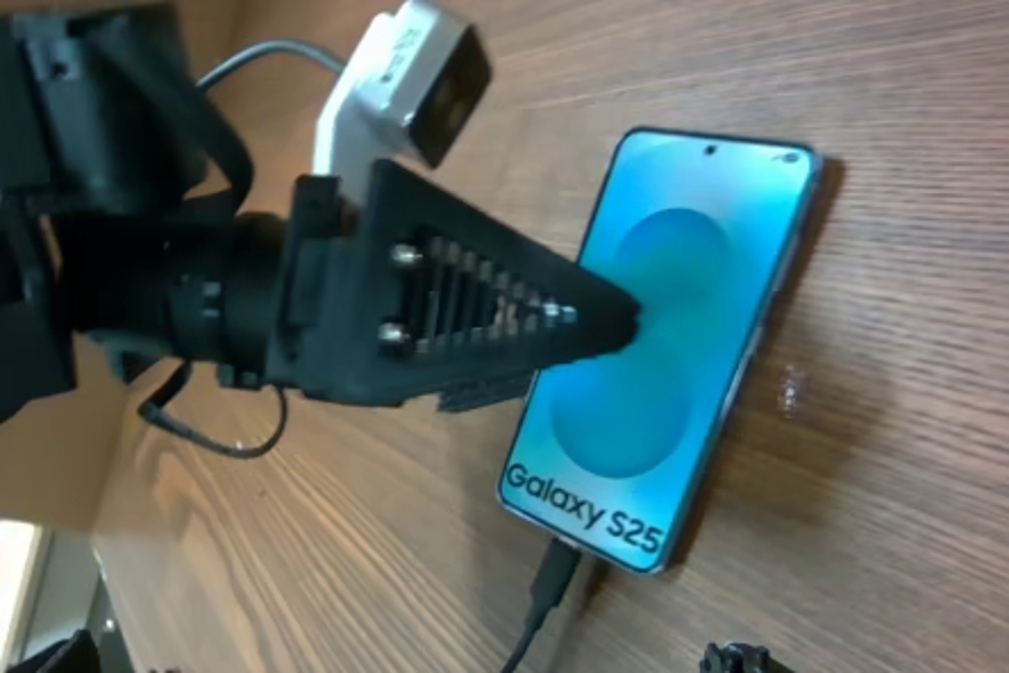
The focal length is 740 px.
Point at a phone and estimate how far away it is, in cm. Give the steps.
Position in the image: (703, 203)
Endpoints: (581, 544), (727, 138)
Span in the image = sqrt((727 - 581)^2 + (544 - 138)^2) = 431 px
Actual span ≈ 14.8 cm
Distance = focal length * actual span / span in the image = 740 * 14.8 / 431 = 25.4 cm
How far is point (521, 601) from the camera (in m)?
0.298
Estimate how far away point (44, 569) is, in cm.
209.0
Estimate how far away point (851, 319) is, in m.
0.212
